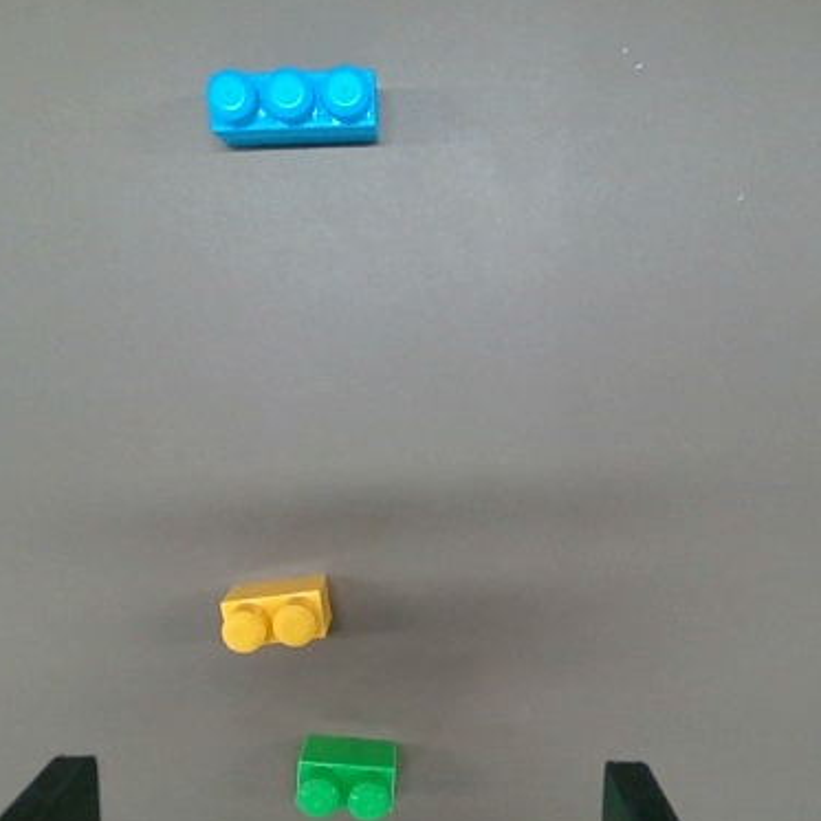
1. If a banner gradually covered the image from the top down, which of the green brick at column 342, row 771 or the block at column 287, row 106 would be hidden first?
the block
2. Would the centre of the photo get closer to the block at column 287, row 106 if the block at column 287, row 106 were nudged slightly leftward?
no
